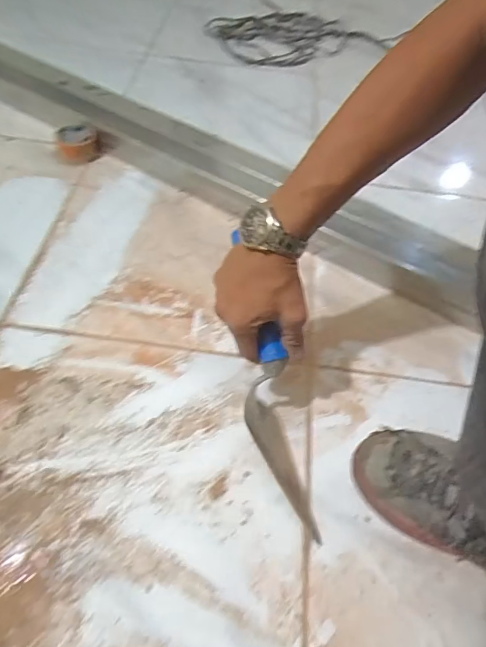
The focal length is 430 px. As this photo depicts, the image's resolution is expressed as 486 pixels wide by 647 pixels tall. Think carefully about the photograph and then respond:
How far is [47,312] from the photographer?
57.7cm

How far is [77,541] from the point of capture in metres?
0.419

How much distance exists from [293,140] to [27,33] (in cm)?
73.0

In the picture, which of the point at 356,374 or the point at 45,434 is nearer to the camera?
the point at 45,434

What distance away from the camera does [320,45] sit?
1.051 metres

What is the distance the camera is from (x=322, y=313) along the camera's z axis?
1.988 feet

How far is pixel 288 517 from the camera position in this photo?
1.465 ft

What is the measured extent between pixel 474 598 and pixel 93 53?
4.065 ft

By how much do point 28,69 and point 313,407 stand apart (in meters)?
0.831

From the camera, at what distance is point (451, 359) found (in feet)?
1.880

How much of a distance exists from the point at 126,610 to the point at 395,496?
0.901ft

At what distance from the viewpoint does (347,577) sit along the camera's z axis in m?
0.418

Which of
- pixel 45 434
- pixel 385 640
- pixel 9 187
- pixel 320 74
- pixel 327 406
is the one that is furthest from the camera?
pixel 320 74

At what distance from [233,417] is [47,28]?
1.064 meters

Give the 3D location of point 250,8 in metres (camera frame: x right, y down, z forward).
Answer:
(0.020, -0.852, 1.167)

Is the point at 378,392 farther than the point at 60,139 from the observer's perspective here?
No

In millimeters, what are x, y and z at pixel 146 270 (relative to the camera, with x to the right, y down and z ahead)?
(-141, -78, 632)

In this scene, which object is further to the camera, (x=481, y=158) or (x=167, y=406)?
(x=481, y=158)

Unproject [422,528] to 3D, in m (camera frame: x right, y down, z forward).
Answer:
(0.176, 0.202, 0.424)

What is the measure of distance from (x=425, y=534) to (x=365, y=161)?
0.362 m

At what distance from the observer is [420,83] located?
335 millimetres

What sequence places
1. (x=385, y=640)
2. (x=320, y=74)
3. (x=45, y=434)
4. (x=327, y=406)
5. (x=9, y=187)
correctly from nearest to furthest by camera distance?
(x=385, y=640) < (x=45, y=434) < (x=327, y=406) < (x=9, y=187) < (x=320, y=74)

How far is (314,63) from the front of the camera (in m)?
1.018
